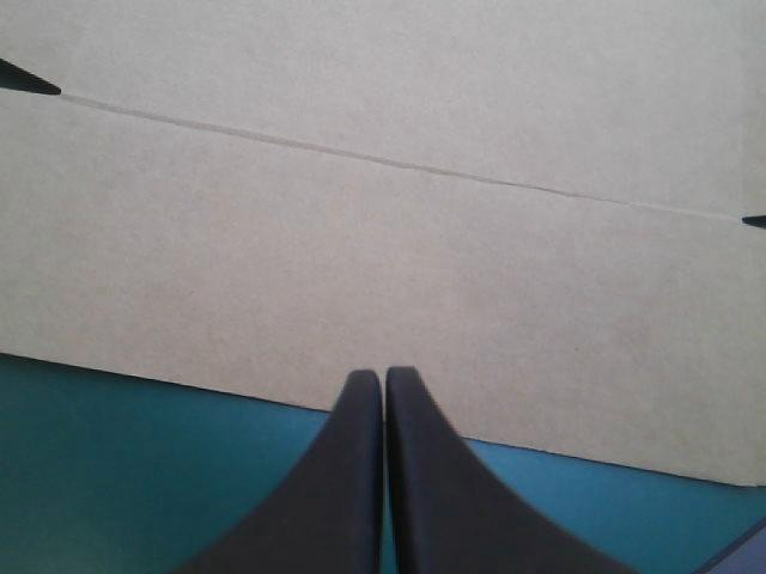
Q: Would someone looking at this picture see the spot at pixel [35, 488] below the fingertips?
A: Yes.
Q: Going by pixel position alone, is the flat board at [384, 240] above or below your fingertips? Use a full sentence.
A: The flat board at [384, 240] appears above the fingertips in the shot.
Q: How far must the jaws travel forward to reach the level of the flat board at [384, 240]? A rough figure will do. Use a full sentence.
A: The flat board at [384, 240] lies ahead of the gripper tips, along the gripper axis, by 0.12 m.
